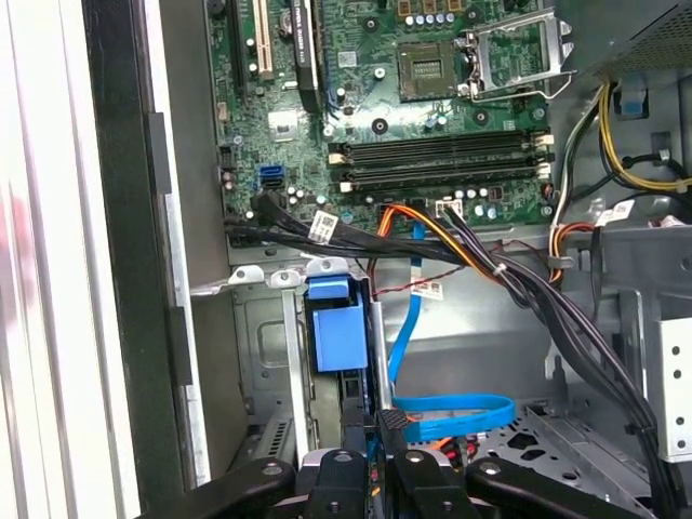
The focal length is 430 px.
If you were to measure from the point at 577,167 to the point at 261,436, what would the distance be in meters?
0.32

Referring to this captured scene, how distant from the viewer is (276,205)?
26.4cm

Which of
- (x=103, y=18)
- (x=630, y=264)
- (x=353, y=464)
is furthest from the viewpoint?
(x=630, y=264)

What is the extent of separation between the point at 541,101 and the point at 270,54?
7.93 inches

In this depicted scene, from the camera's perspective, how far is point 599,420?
29.1 cm

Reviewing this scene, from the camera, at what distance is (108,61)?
0.527ft

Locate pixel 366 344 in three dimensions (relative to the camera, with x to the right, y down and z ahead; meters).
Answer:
(0.010, 0.034, 0.182)

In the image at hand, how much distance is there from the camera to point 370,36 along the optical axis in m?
0.32

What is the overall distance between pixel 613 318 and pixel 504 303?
0.248ft

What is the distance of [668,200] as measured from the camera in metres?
0.33

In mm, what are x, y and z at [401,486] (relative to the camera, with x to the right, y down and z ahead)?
(14, 53, 103)

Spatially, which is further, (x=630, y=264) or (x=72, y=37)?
(x=630, y=264)

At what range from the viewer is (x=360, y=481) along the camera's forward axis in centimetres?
10.1

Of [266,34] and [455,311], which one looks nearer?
[266,34]

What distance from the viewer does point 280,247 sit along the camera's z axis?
33.1 centimetres

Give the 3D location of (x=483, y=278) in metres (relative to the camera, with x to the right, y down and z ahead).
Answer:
(0.111, 0.011, 0.340)

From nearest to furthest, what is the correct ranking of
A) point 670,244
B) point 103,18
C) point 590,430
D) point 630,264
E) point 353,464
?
point 353,464, point 103,18, point 670,244, point 630,264, point 590,430

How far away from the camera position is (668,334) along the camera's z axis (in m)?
0.18

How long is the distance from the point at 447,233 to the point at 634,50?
0.500ft

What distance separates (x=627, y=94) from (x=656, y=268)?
177 mm

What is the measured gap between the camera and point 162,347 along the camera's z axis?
0.541ft

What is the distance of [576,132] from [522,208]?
6.6 centimetres

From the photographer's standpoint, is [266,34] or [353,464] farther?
[266,34]
